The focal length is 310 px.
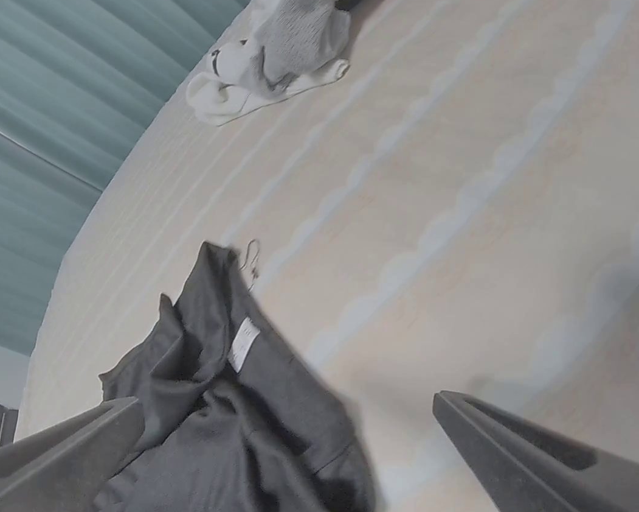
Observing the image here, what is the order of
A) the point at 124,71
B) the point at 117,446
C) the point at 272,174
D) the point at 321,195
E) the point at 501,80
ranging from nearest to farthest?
the point at 117,446 < the point at 501,80 < the point at 321,195 < the point at 272,174 < the point at 124,71

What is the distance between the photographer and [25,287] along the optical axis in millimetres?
1501

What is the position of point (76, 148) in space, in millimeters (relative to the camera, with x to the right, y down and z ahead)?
(-1204, -538, 1239)

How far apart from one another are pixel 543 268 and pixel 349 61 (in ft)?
0.862

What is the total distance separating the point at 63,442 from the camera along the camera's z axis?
0.169 feet

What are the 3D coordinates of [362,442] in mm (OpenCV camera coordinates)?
(21, 83, 129)

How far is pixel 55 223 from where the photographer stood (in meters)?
1.395

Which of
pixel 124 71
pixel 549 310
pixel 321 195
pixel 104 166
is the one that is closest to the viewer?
pixel 549 310

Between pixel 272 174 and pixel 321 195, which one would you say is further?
pixel 272 174

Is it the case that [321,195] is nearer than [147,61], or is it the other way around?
[321,195]

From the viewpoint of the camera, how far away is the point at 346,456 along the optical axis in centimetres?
12.4

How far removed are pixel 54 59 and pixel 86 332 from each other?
1360 mm

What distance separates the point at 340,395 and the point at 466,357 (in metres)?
0.062

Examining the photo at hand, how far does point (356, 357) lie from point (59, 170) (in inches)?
70.97

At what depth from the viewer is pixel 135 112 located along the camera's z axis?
4.205 feet

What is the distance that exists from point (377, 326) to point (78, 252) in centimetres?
117.5

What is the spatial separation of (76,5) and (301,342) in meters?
1.659

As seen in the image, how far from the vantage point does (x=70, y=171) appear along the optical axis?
4.221 feet

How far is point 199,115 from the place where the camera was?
45.9cm

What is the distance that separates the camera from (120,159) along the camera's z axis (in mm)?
1383

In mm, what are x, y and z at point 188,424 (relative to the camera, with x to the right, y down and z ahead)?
(-85, 114, 185)

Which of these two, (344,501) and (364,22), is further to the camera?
(364,22)

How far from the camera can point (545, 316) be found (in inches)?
4.23
